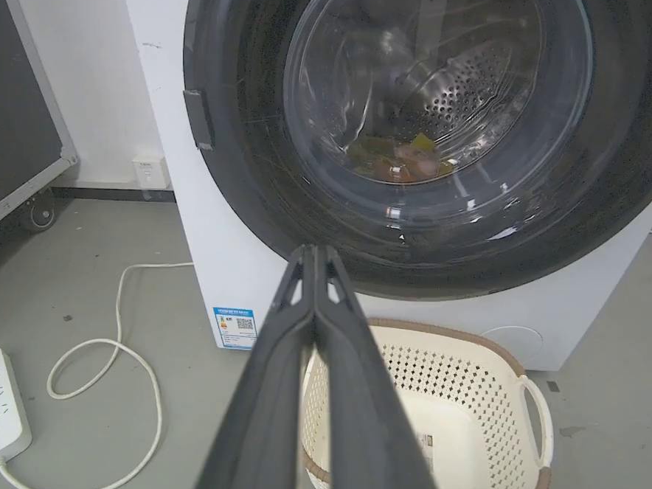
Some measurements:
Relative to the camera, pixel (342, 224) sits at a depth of 45.4 cm.
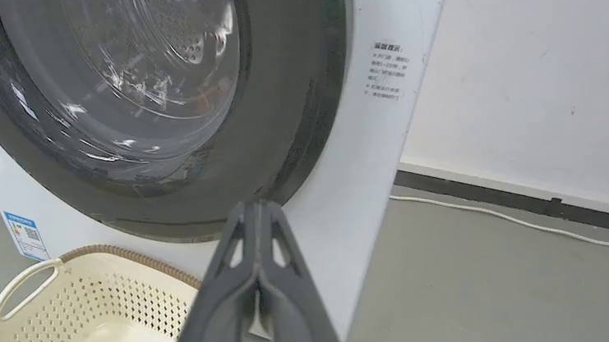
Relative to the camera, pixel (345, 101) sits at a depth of 37.5 cm.
